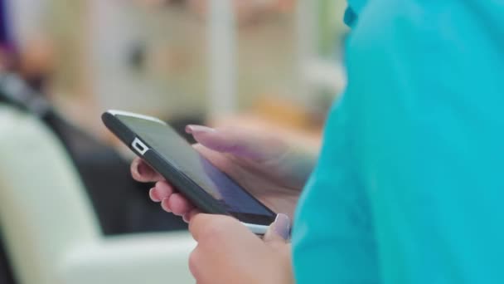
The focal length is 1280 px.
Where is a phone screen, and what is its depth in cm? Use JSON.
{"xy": [196, 168], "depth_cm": 81.6}
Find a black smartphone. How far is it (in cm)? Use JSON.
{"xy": [188, 168], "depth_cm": 80.1}
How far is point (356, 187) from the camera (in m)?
0.645
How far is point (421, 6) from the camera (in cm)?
62.7
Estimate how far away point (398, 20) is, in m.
0.624
